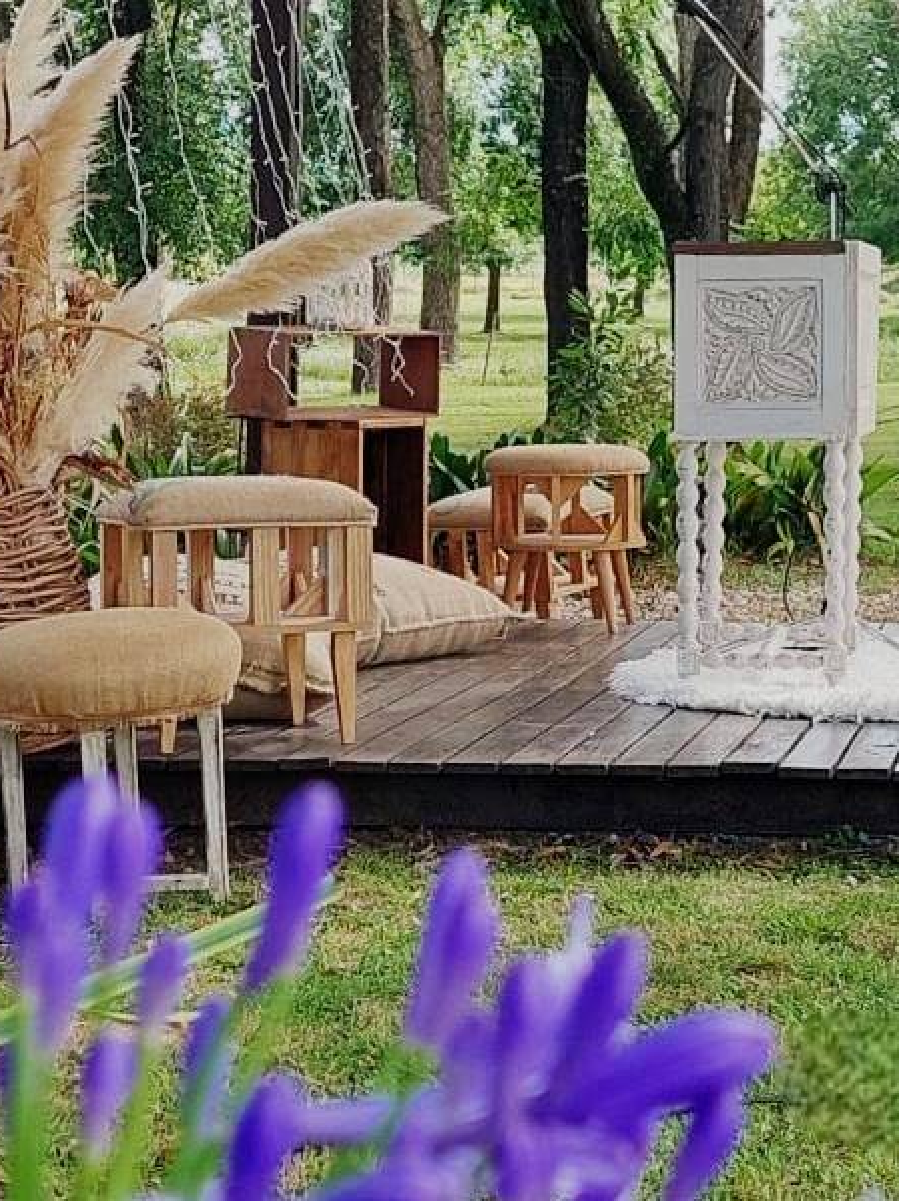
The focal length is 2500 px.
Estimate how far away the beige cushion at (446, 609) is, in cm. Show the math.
Edges: (372, 611), (514, 612)
Physical size ≈ 29.8 cm
Apparent size = √((514 − 372)² + (612 − 611)²) = 142 px
Distance from the camera = focal length × physical size / apparent size = 2500 × 29.8 / 142 = 524.6 cm
